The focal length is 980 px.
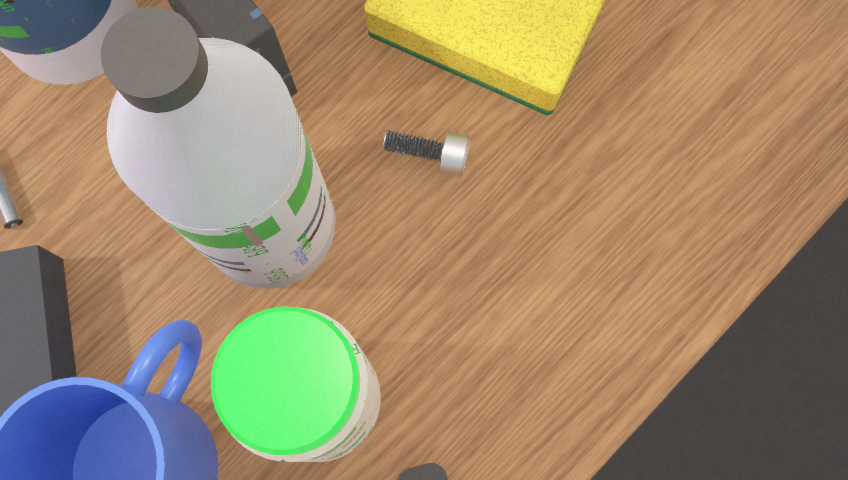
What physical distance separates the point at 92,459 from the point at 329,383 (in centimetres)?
17.5

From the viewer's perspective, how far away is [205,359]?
0.498 m

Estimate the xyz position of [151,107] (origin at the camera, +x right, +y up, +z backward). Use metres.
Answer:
(-0.085, 0.041, -0.305)

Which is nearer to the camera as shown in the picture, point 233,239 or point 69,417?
point 233,239

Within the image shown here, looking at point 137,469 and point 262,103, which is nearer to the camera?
point 262,103

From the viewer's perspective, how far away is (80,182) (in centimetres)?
52.0

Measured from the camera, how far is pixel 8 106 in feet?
1.738

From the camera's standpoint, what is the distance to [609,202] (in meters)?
0.514

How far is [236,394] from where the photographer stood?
376mm

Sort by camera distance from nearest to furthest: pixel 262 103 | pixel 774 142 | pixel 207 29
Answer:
pixel 262 103 → pixel 207 29 → pixel 774 142

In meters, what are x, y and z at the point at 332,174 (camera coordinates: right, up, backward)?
(-0.048, 0.035, -0.519)

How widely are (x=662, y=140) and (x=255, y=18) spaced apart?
8.71 inches

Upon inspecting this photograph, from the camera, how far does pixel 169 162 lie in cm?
33.6

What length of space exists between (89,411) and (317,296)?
123 millimetres

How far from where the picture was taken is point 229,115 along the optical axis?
0.332 meters

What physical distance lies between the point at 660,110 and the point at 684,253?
0.258 ft

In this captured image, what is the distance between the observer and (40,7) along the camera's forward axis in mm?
453
